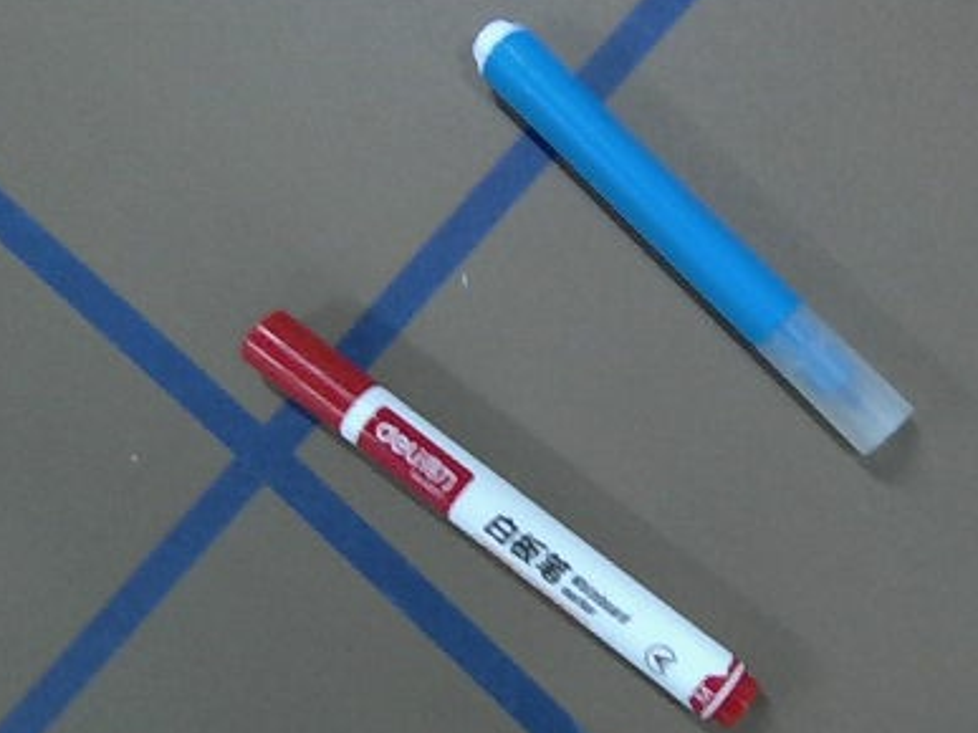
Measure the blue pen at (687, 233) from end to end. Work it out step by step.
Real span ≈ 13.1 cm
Opposite edges: (482, 30), (890, 434)
Apparent span = √((890 − 482)² + (434 − 30)²) = 574 px
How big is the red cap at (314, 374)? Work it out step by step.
Real span ≈ 2.9 cm
Opposite edges: (255, 327), (350, 403)
Apparent span = √((350 − 255)² + (403 − 327)²) = 122 px
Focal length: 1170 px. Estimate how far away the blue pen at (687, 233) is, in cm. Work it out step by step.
Distance = focal length × real span / apparent span = 1170 × 13.1 / 574 = 26.7 cm
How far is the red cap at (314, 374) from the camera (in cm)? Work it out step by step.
Distance = focal length × real span / apparent span = 1170 × 2.9 / 122 = 27.8 cm
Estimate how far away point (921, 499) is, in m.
0.267
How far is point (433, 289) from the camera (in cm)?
28.1
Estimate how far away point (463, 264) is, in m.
0.281
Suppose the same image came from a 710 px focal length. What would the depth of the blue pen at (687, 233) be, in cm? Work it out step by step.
Distance = focal length × real span / apparent span = 710 × 13.1 / 574 = 16.2 cm
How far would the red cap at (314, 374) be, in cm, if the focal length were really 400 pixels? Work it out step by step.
Distance = focal length × real span / apparent span = 400 × 2.9 / 122 = 9.5 cm
